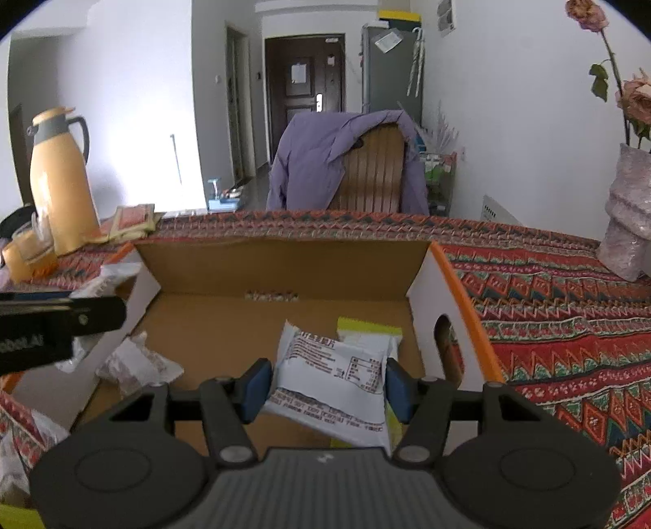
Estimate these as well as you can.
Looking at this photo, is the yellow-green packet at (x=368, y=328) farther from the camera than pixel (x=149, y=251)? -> No
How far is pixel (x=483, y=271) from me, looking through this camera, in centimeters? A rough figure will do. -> About 36 cm
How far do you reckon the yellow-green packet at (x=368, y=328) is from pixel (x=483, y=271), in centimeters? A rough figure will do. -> About 21 cm
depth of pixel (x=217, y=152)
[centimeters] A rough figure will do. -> About 268 cm
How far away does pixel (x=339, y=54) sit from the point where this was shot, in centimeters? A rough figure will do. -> About 337 cm
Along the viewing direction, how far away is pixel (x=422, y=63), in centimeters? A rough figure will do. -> About 207 cm
